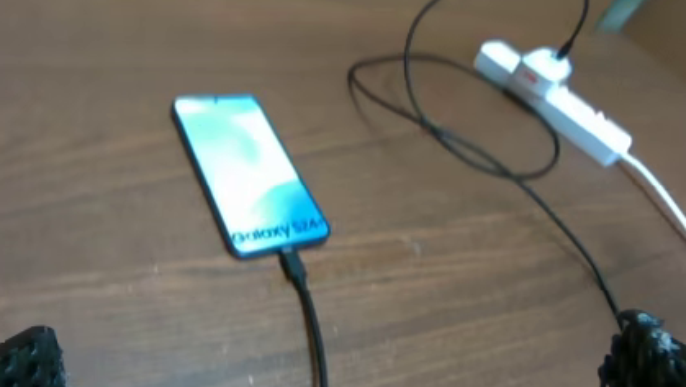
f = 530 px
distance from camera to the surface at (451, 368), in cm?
34.9 cm
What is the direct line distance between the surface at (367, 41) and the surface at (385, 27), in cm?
6.3 cm
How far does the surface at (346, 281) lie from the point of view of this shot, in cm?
36.7 cm
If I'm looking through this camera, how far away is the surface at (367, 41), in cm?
62.9 cm
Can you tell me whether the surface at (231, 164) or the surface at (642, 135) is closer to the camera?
The surface at (231, 164)
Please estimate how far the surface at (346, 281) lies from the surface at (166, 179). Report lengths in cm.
14.6 cm
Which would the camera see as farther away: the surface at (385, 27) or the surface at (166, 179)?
The surface at (385, 27)
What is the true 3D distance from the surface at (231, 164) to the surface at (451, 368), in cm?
20.7 cm
